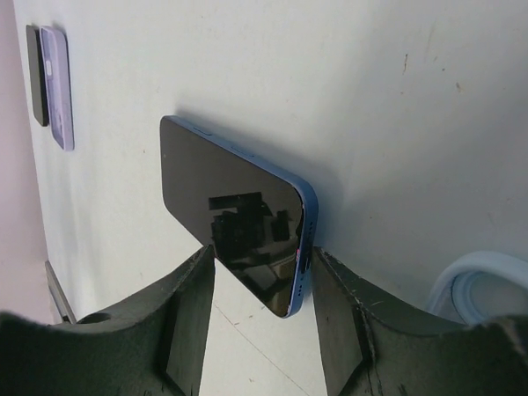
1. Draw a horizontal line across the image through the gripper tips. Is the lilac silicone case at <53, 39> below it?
no
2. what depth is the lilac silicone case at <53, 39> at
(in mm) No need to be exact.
407
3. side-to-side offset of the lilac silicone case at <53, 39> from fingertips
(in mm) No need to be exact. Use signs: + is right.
-252
